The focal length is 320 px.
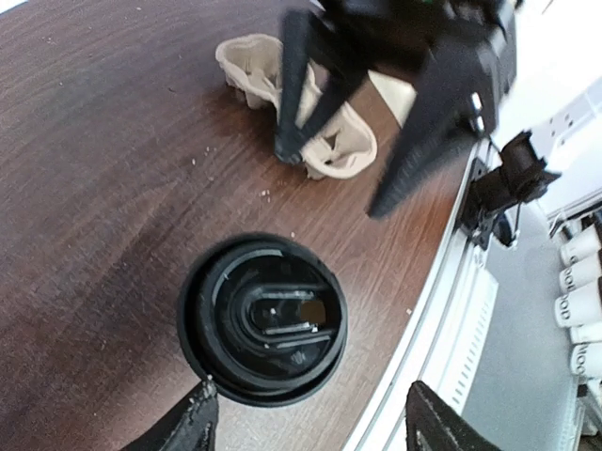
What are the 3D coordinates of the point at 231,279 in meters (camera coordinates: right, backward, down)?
(-0.034, -0.136, 0.020)

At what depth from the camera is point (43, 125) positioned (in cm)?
22.6

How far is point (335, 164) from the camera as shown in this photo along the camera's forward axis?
1.099 ft

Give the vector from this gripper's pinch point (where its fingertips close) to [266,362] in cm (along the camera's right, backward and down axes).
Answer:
(-2.0, -3.5, 0.2)

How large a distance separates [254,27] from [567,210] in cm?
73.9

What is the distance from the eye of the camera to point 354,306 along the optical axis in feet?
0.99

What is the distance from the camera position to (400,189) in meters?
0.12

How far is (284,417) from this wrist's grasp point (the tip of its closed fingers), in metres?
0.17

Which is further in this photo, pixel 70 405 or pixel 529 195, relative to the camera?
pixel 529 195

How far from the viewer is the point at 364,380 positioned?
277 millimetres

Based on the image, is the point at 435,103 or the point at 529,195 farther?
the point at 529,195

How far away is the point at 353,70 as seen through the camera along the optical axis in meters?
0.16

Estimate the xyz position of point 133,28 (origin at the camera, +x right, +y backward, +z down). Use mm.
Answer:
(-234, -314, -273)

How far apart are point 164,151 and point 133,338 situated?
17.3 centimetres

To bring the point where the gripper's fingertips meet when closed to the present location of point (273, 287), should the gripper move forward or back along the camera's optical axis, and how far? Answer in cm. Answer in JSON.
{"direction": "forward", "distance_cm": 5.0}

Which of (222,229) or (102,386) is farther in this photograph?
(222,229)

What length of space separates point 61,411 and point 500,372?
0.49 meters

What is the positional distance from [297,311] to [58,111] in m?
0.31

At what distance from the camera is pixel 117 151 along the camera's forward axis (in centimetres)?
25.4

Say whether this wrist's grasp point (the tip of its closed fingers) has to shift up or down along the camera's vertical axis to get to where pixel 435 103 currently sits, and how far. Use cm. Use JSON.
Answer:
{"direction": "up", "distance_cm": 10.0}

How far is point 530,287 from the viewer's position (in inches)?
18.16

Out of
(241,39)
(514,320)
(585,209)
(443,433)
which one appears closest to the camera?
(443,433)

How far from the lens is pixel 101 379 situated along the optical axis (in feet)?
0.61

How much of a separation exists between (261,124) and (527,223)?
21.32 inches

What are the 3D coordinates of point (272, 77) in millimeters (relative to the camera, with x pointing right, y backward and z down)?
(-47, -364, -198)

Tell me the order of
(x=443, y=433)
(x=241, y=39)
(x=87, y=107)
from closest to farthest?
(x=443, y=433) → (x=87, y=107) → (x=241, y=39)

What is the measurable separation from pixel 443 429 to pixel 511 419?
431 mm
